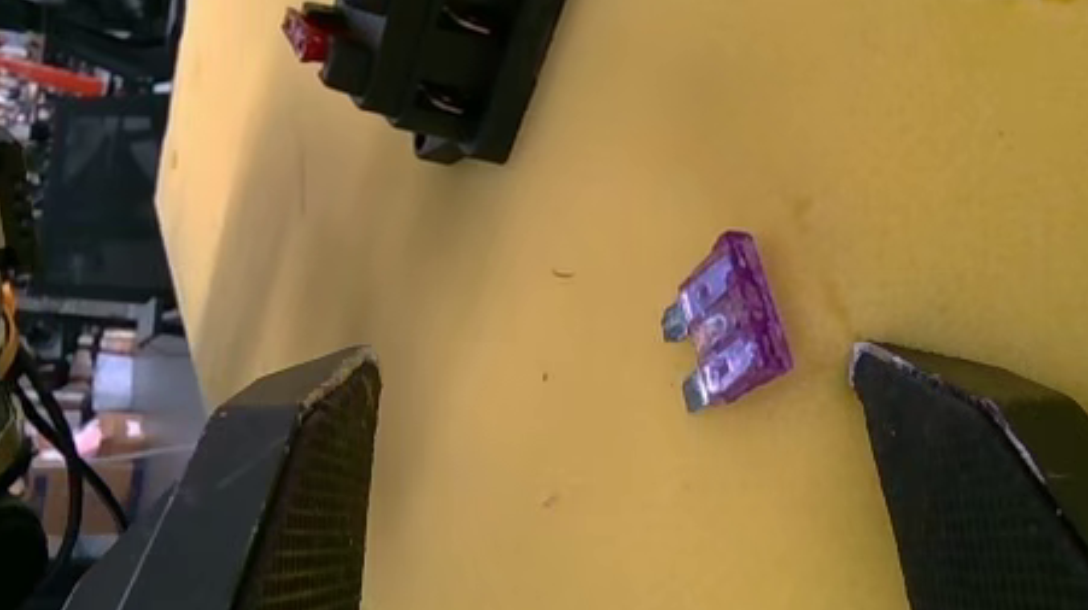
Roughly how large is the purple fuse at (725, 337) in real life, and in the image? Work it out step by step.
Physical span ≈ 1.7 cm
Edges: (702, 265), (744, 395)
Span in pixels = √((744 - 702)² + (395 - 265)²) = 137 px
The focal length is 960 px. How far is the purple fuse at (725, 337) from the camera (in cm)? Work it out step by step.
Depth = focal length · physical span / span in pixels = 960 · 1.7 / 137 = 11.9 cm
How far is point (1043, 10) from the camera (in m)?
0.087
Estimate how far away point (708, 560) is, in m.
0.116
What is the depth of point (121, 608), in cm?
6.1
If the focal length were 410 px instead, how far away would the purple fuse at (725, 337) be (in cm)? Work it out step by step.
Depth = focal length · physical span / span in pixels = 410 · 1.7 / 137 = 5.1 cm
